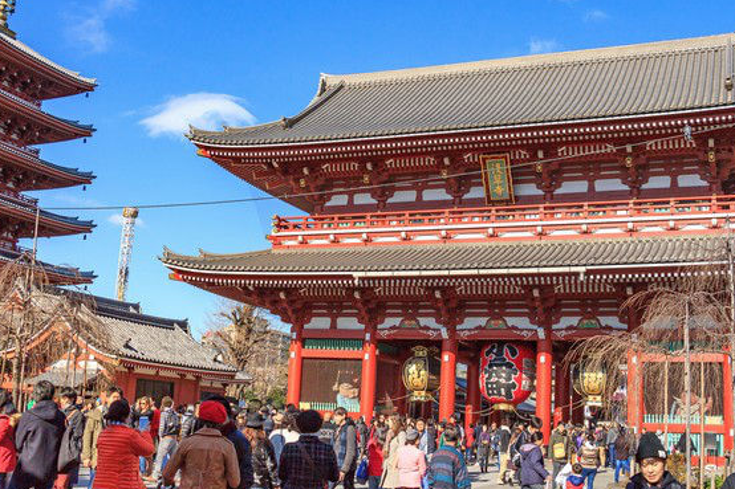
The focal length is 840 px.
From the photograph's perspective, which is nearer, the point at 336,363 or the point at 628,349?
the point at 628,349

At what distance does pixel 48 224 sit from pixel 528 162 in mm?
32088

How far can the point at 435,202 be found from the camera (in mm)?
25853

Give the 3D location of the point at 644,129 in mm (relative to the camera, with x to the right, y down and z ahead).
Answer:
(7148, -2981, 21439)

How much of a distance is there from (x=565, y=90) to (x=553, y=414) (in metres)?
11.0

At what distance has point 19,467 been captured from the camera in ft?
31.5

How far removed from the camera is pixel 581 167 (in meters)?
23.8

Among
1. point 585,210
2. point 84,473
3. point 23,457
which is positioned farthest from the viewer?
point 585,210

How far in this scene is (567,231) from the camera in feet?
75.5

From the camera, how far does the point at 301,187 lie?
2753cm

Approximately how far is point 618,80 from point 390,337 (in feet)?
38.0

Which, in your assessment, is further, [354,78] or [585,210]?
[354,78]

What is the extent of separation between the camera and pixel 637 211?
2243cm

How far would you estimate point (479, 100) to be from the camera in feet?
94.3

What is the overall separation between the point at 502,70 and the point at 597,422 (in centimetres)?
1356

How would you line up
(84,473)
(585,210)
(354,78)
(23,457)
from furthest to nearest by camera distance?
(354,78), (585,210), (84,473), (23,457)

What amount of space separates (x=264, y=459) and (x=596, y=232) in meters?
14.2

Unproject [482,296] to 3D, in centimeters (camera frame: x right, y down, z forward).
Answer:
(326, 146, 2385)

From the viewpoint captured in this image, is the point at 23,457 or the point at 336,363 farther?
the point at 336,363

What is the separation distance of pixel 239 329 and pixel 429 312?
25598 millimetres

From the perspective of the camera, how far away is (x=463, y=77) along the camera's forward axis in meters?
32.1

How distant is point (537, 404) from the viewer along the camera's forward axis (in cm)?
2273

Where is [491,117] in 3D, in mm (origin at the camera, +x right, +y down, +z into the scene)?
(3800, -3899, 25533)
